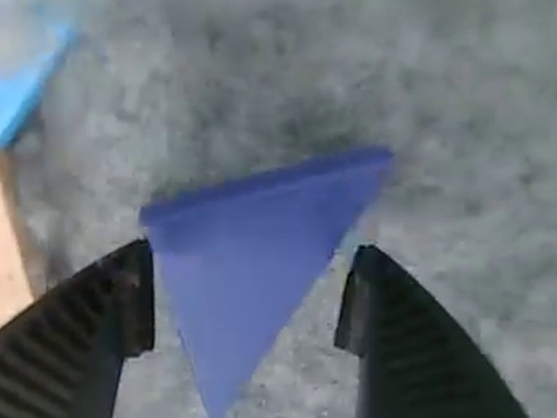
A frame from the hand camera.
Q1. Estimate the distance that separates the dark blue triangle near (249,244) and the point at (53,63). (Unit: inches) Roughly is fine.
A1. Just about 2in.

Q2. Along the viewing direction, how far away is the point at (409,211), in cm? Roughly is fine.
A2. The camera is 14cm from the point at (409,211).

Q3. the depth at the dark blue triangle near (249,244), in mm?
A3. That's 131mm.

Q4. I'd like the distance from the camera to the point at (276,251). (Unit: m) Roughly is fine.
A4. About 0.13m from the camera.

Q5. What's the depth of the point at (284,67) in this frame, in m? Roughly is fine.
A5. 0.13m.

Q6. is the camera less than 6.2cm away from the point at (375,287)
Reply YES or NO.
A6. NO

